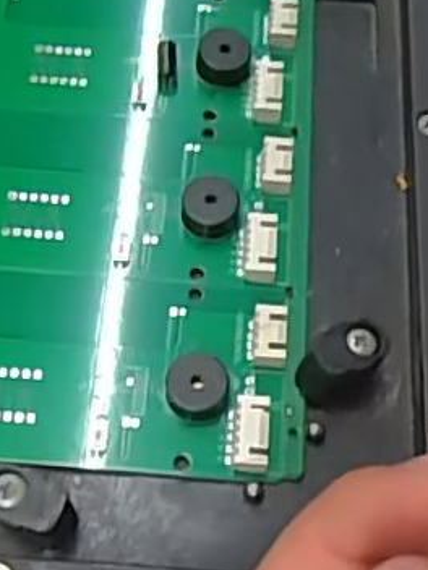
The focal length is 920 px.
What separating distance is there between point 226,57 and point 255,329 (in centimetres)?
7.7

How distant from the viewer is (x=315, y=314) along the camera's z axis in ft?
0.714

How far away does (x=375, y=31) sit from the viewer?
0.261 m

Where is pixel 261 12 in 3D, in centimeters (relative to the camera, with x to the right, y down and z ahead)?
(1.3, -7.5, 25.7)

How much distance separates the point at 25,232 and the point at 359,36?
110 millimetres

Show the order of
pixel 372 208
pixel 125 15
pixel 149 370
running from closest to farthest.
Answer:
pixel 149 370 → pixel 372 208 → pixel 125 15

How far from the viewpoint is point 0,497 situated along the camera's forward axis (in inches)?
7.08

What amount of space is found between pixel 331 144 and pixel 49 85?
0.075 meters

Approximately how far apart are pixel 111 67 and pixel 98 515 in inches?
4.65

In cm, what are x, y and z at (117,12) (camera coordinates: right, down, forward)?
(-2.6, -7.4, 25.6)

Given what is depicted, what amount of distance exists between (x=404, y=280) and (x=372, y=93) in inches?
2.28

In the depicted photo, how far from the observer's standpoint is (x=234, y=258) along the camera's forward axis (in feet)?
0.727

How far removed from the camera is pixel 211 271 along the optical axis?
0.221 meters

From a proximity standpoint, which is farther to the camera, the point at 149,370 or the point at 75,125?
the point at 75,125

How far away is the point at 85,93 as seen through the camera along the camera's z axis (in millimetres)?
243

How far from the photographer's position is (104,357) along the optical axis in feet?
0.681

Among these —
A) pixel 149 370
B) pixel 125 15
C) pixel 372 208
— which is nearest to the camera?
pixel 149 370

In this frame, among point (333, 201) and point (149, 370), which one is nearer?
point (149, 370)

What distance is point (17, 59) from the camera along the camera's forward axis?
248 mm

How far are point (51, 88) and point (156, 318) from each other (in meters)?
0.072

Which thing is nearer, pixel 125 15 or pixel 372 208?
pixel 372 208

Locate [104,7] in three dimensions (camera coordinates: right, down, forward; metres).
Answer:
(-0.030, -0.076, 0.256)

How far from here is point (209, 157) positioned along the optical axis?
0.236 m
